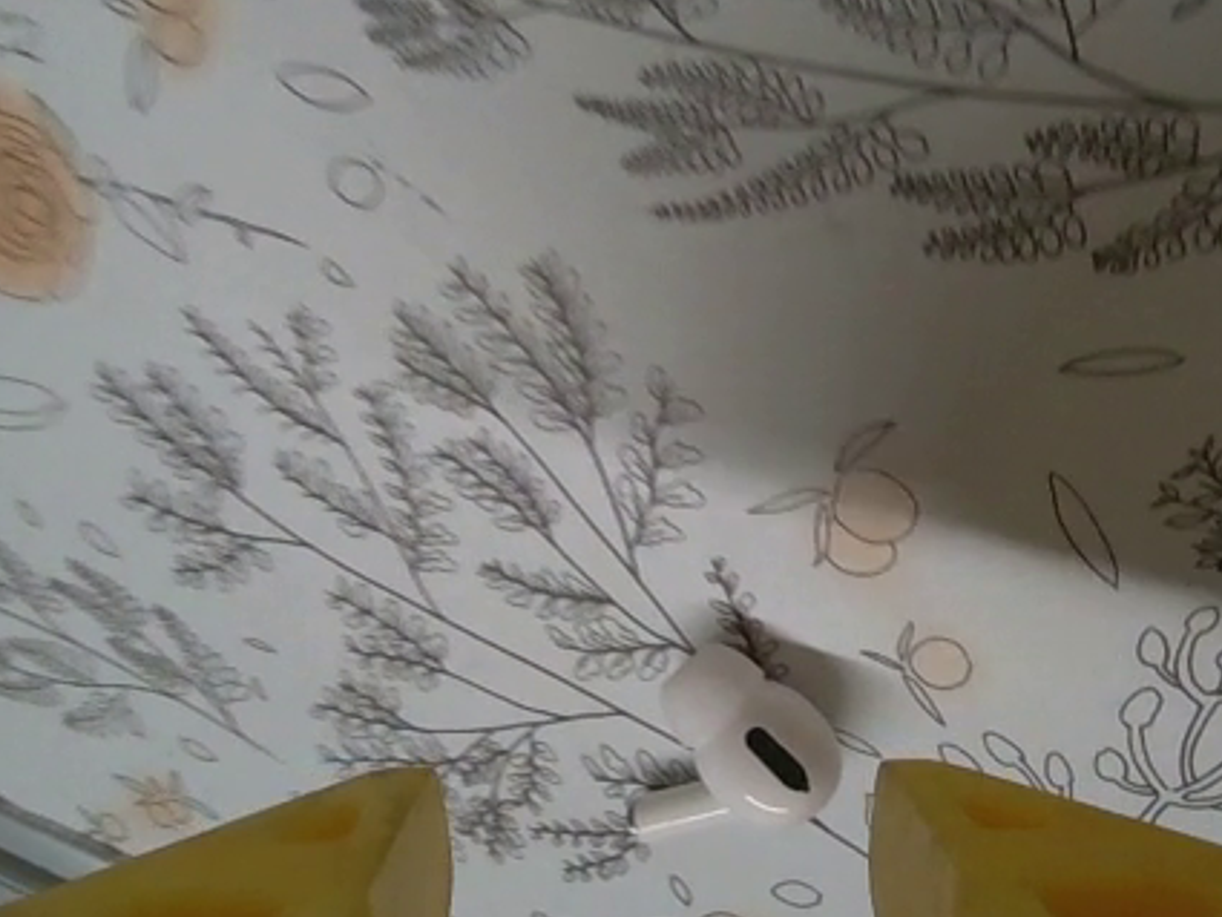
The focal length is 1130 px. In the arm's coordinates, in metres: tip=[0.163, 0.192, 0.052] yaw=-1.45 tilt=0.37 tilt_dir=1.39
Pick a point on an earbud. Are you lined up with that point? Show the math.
Earbud: pixel (769, 760)
Where the gripper would land: (779, 585)
Gap right in the image: about 0.002 m
Gap up in the image: about -0.016 m
Image right, in the arm's axes = (cos(yaw), sin(yaw)) = (cos(-1.45), sin(-1.45)) = (0.121, -0.993)
Image up, in the arm's axes = (-sin(yaw), cos(yaw)) = (0.993, 0.121)
Move = gap right * image right + gap up * image up = 0.002 * (0.121, -0.993) + (-0.016) * (0.993, 0.121) = (-0.016, -0.004) m
Target = tip + move = (0.163, 0.192) + (-0.016, -0.004) = (0.147, 0.188) m
Distance to move = sqrt((-0.016)^2 + (-0.004)^2) = 0.016 m
Lined up (within 0.02 m)? 0.016 < 0.02, so yes
